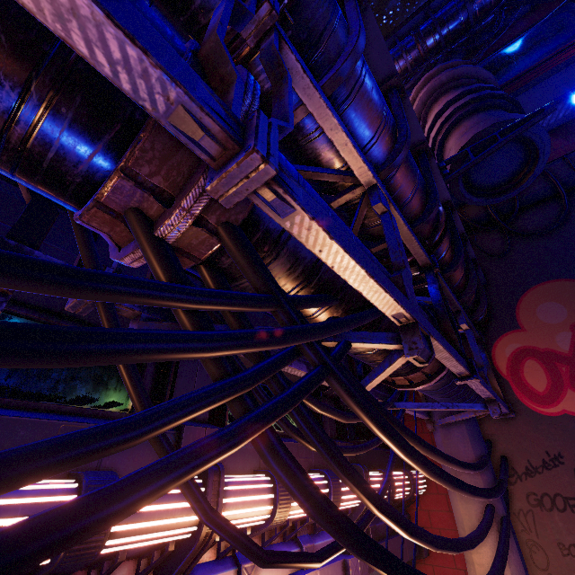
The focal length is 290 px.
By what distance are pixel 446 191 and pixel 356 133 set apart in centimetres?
409

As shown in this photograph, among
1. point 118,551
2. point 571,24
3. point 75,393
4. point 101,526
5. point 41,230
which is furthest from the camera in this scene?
point 571,24

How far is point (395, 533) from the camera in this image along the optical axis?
9.46 m

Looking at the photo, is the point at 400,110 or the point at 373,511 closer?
the point at 373,511

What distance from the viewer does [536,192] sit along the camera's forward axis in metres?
10.4

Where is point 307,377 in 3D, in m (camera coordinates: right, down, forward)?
(0.15, 0.66, 2.12)

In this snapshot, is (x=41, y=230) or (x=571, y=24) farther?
(x=571, y=24)

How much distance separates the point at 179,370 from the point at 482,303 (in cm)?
855

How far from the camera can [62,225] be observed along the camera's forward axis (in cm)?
456

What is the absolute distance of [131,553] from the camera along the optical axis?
155 inches

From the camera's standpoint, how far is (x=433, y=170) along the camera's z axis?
643cm

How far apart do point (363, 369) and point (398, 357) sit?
130 inches

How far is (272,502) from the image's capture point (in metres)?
5.18

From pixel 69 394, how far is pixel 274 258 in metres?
4.32

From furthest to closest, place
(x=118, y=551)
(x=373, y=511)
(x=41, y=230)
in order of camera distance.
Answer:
(x=118, y=551)
(x=373, y=511)
(x=41, y=230)

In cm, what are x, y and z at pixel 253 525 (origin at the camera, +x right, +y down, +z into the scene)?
(-60, 422, 511)

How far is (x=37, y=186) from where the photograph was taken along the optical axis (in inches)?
67.0

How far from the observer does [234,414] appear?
6.09ft

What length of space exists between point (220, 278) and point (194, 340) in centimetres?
118

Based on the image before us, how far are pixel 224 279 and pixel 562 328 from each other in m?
10.9

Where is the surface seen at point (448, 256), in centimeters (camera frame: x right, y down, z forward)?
(376, -72, 670)

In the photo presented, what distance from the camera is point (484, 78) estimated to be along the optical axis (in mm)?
11359

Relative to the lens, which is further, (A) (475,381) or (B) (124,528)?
(A) (475,381)
